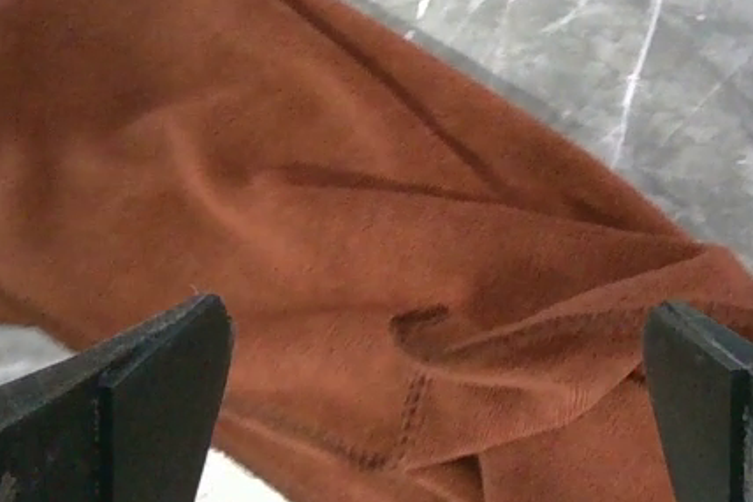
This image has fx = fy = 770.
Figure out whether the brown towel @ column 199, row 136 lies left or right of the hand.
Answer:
I'd say left.
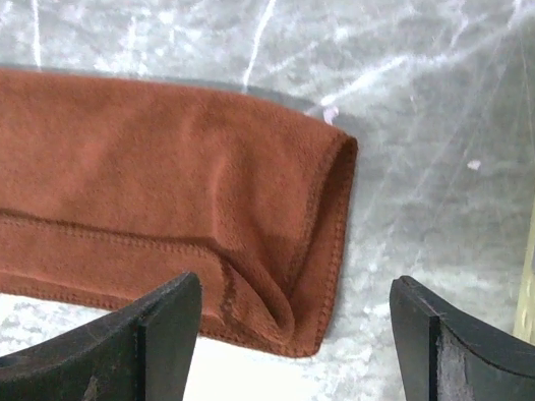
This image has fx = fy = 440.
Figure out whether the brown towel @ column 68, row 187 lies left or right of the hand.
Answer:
I'd say left.
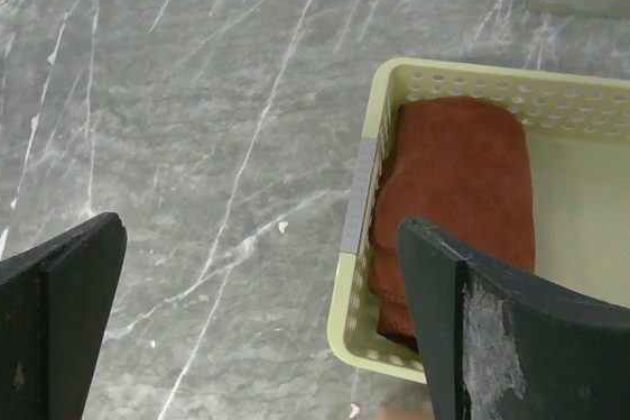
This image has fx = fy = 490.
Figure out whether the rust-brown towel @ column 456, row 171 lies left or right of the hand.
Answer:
I'd say right.
